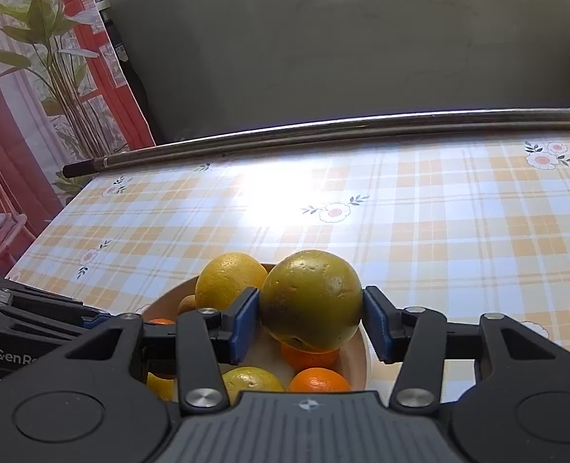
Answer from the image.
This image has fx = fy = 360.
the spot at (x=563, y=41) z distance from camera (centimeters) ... 90.9
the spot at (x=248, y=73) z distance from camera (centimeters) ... 146.2
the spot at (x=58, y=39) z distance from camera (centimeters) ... 75.1
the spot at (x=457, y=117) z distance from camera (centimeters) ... 38.9
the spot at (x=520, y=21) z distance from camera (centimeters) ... 94.2
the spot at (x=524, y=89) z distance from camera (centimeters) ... 111.1
